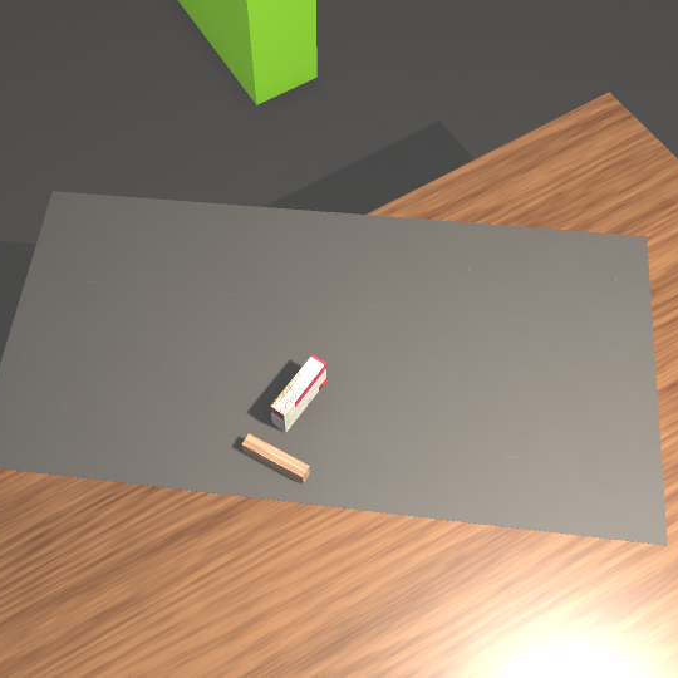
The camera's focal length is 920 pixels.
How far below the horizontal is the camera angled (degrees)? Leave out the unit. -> 62
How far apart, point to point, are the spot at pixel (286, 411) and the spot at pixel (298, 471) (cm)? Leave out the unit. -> 6
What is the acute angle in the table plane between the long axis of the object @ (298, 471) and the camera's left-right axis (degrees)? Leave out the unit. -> 29
